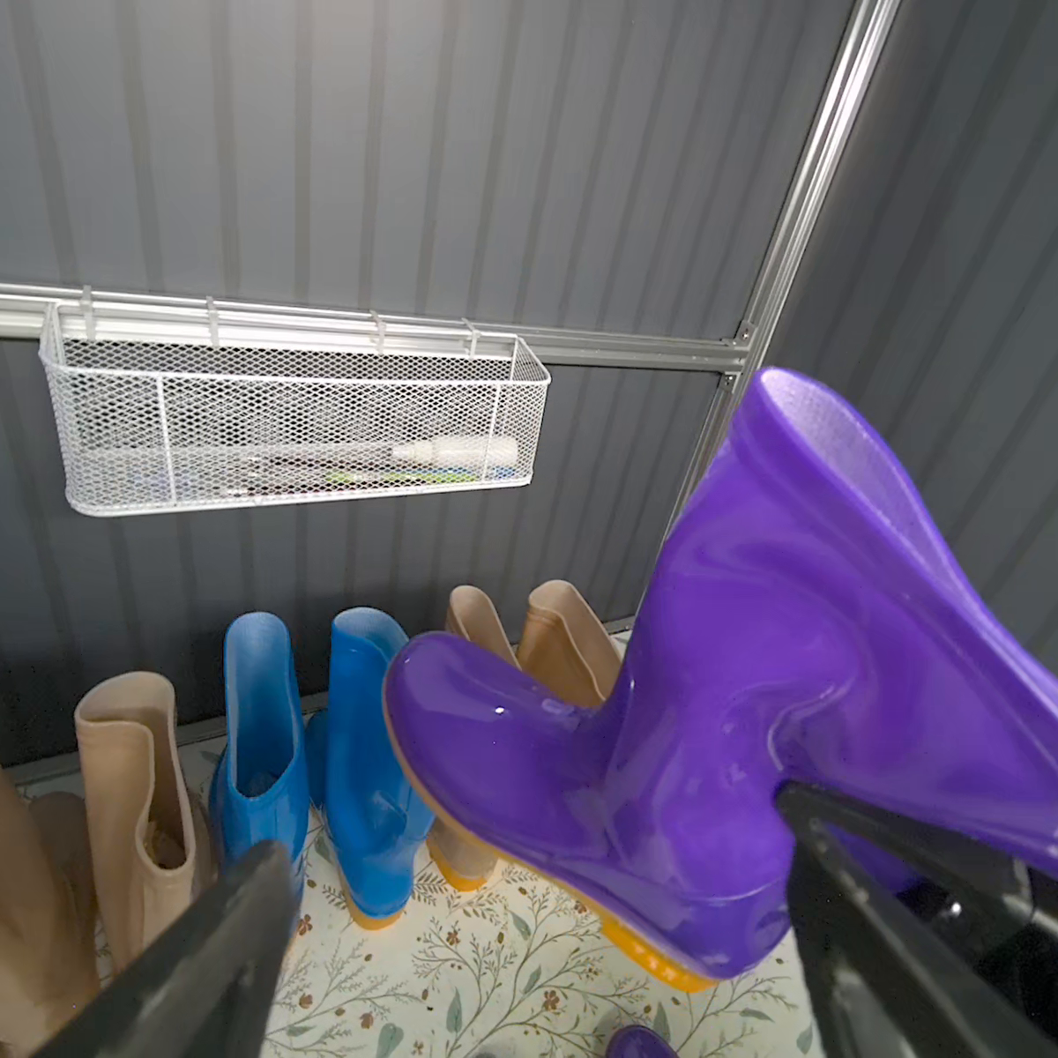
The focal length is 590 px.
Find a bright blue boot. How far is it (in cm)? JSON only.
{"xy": [380, 821], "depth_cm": 51.2}
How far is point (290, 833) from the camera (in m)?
0.429
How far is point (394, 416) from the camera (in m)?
0.516
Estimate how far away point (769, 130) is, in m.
0.669
